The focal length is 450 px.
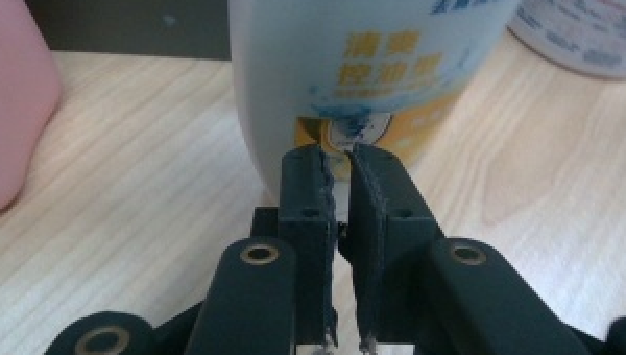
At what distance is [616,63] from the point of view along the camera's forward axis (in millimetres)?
193

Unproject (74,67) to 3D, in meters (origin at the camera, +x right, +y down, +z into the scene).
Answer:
(-0.096, -0.044, 0.177)

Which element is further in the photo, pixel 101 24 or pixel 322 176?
pixel 101 24

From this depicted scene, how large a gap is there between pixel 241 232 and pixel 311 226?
7.9 cm

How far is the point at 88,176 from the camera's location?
0.16 m

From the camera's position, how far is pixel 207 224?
0.15 metres

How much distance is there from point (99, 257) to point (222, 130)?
0.06 metres

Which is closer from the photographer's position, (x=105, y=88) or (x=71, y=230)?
(x=71, y=230)

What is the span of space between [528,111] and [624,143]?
4.0 centimetres

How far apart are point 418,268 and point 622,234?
0.13 m

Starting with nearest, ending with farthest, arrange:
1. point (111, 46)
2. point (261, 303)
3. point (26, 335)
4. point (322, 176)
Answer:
point (261, 303) → point (322, 176) → point (26, 335) → point (111, 46)

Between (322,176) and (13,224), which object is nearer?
(322,176)

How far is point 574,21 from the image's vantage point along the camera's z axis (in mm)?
185

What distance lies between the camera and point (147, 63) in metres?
0.18

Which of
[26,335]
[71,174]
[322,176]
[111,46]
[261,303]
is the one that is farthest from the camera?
[111,46]

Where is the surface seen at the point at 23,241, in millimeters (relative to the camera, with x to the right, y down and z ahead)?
(-94, 21, 143)

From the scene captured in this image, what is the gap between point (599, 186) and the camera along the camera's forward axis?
176 mm

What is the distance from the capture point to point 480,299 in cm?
6.4

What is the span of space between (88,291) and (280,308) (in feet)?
0.34

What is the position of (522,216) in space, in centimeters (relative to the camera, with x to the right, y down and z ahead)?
(7.5, 1.4, 16.6)

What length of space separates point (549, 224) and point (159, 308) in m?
0.14

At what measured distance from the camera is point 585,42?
0.19m

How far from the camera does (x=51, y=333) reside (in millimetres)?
131
